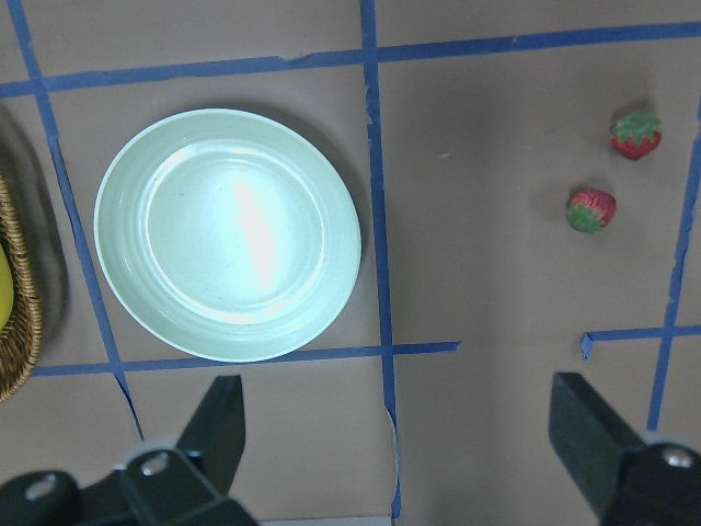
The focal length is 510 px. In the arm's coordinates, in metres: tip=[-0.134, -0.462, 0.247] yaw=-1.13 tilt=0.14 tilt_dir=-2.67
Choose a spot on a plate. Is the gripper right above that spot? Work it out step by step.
Plate: pixel (227, 230)
Spot straight below the gripper: (379, 201)
Gap right in the image ≈ -0.117 m
Gap up in the image ≈ -0.019 m
Image right, in the arm's axes = (cos(yaw), sin(yaw)) = (cos(-1.13), sin(-1.13)) = (0.427, -0.904)
Image up, in the arm's axes = (-sin(yaw), cos(yaw)) = (0.904, 0.427)
Move = gap right * image right + gap up * image up = -0.117 * (0.427, -0.904) + (-0.019) * (0.904, 0.427) = (-0.067, 0.098) m
Goal = tip + move = (-0.134, -0.462) + (-0.067, 0.098) = (-0.201, -0.364) m
Distance to move = sqrt((-0.067)^2 + 0.098^2) = 0.119 m
Lined up (within 0.02 m)? 0.119 >= 0.02, so no
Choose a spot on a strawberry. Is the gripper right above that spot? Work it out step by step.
Strawberry: pixel (636, 134)
Spot straight below the gripper: (379, 201)
Gap right in the image ≈ 0.174 m
Gap up in the image ≈ 0.051 m
Image right, in the arm's axes = (cos(yaw), sin(yaw)) = (cos(-1.13), sin(-1.13)) = (0.427, -0.904)
Image up, in the arm's axes = (-sin(yaw), cos(yaw)) = (0.904, 0.427)
Move = gap right * image right + gap up * image up = 0.174 * (0.427, -0.904) + 0.051 * (0.904, 0.427) = (0.120, -0.136) m
Goal = tip + move = (-0.134, -0.462) + (0.120, -0.136) = (-0.014, -0.598) m
Distance to move = sqrt(0.120^2 + (-0.136)^2) = 0.181 m
Lined up (within 0.02 m)? 0.181 >= 0.02, so no
